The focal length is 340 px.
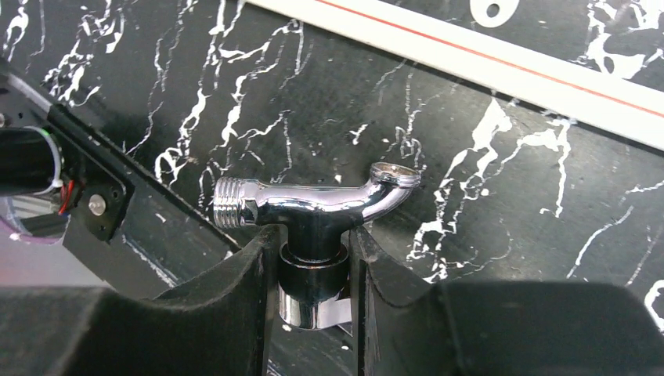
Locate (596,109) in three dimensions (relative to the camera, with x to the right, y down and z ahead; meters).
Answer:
(0.139, -0.043, 0.178)

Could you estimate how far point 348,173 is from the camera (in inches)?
9.51

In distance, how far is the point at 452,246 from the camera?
22.6 cm

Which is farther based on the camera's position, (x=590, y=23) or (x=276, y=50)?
(x=276, y=50)

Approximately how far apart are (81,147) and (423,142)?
0.309 meters

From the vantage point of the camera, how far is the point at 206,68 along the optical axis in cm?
26.6

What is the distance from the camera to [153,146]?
0.966 ft

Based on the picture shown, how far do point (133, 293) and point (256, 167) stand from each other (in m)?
0.190

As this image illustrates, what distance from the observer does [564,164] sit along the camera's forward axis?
0.198 m

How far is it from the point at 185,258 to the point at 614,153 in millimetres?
325

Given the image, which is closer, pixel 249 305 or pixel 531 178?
pixel 249 305

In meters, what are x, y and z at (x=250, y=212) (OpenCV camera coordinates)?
(-0.030, 0.008, 0.123)

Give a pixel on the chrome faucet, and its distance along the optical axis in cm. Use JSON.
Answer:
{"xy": [313, 205], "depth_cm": 12.4}

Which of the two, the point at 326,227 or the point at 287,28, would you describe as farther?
the point at 287,28

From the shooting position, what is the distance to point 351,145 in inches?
9.35

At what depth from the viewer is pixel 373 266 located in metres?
0.095

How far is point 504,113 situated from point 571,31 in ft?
0.178

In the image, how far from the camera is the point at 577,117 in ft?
0.604
